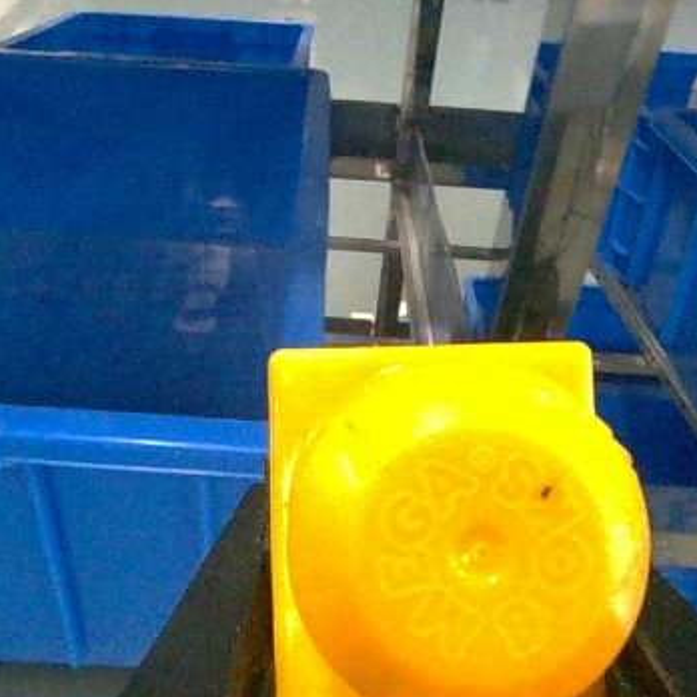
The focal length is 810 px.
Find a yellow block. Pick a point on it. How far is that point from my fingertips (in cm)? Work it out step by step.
Where the fingertips would meet: pixel (404, 519), depth ≈ 10.0 cm
Yellow block: pixel (461, 531), depth ≈ 6.5 cm
Ahead = object depth - fingertip depth = 6.5 - 10.0 = -3.5 cm
Right of the fingertips ≈ 0.1 cm
Down from the fingertips ≈ -0.7 cm
Distance = √(ahead² + right² + down²) = √((-3.5)² + 0.1² + (-0.7)²) = 3.6 cm
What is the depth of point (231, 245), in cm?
75.3
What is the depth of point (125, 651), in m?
0.376
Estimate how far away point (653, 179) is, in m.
0.694
